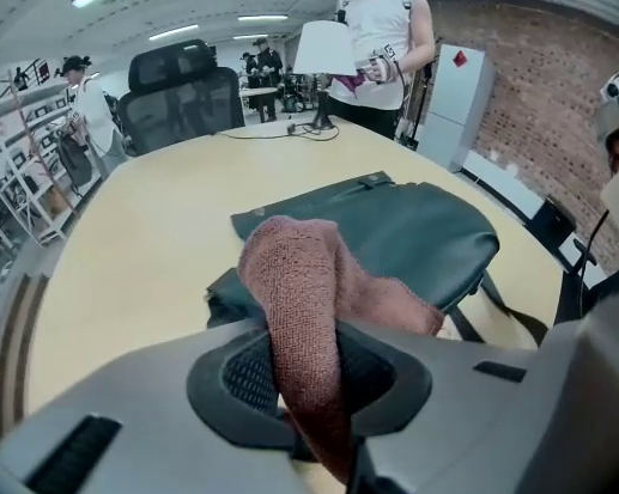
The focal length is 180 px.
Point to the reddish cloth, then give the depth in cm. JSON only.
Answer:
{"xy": [296, 272], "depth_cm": 9.2}

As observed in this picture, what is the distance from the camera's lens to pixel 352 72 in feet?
1.388

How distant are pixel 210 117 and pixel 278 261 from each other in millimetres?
852

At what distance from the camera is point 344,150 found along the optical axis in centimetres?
46.5

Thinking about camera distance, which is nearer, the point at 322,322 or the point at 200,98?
the point at 322,322

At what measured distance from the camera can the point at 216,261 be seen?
22.8 centimetres

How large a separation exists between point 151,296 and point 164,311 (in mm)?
35

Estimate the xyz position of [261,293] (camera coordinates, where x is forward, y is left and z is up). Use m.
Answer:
(0.093, 0.025, -0.025)

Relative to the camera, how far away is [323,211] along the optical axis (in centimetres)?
25.9

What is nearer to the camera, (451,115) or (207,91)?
(207,91)

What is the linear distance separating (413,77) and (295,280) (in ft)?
11.023

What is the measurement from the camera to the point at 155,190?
34.2 centimetres

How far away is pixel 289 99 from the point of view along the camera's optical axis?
11.477 feet

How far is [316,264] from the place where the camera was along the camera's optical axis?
95mm

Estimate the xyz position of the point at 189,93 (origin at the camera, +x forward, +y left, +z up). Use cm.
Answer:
(49.2, 48.5, 60.8)

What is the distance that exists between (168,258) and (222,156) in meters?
0.355

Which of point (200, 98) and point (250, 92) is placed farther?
point (250, 92)

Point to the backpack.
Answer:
(424,227)

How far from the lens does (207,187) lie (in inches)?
13.54
